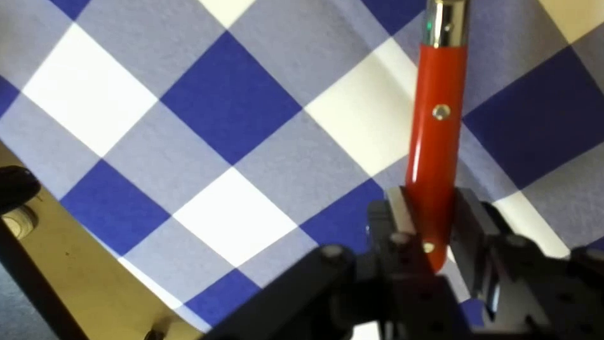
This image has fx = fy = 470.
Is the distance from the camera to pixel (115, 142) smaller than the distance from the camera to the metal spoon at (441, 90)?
no
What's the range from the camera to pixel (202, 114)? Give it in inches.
It's 7.8 in away.
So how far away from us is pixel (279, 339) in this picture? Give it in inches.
Approximately 3.6 in.
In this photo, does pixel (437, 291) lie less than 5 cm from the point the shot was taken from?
no
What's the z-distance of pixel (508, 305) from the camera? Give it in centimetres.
Pixel (508, 305) sits about 10.9 cm away.
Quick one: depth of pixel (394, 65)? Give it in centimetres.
17.1 cm.
